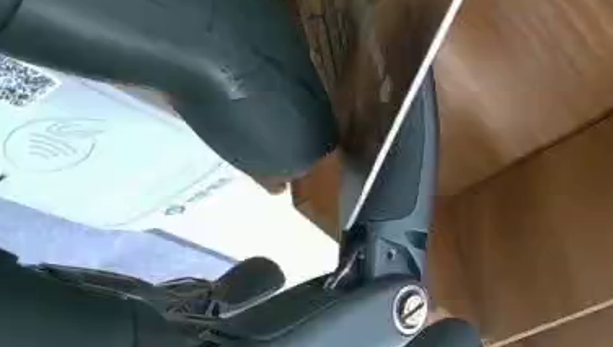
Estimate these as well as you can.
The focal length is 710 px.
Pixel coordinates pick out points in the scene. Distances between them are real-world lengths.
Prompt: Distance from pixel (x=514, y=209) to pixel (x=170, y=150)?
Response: 12.3 cm

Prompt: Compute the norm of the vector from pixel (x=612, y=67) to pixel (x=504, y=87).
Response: 3.1 cm

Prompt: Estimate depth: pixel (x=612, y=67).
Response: 19.5 cm

